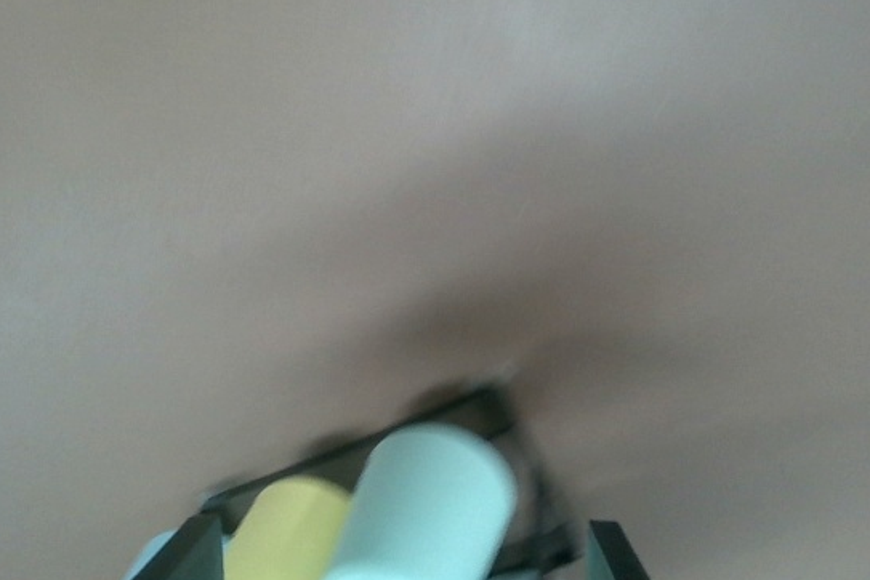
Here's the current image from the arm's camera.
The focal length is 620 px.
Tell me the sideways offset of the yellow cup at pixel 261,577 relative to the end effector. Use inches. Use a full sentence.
Centering the tool tip on the yellow cup at pixel 261,577 calls for a sideways translation of 2.8 inches to the left.
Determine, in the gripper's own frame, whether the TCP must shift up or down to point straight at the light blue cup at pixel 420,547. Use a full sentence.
To aim directly at the light blue cup at pixel 420,547, the end effector must shift, in its own frame, down.
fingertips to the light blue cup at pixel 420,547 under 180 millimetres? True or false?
True.
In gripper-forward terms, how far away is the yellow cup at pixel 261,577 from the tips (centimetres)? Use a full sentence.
Along the gripper's pointing direction, the yellow cup at pixel 261,577 lies ahead of the fingertips by 10.1 centimetres.
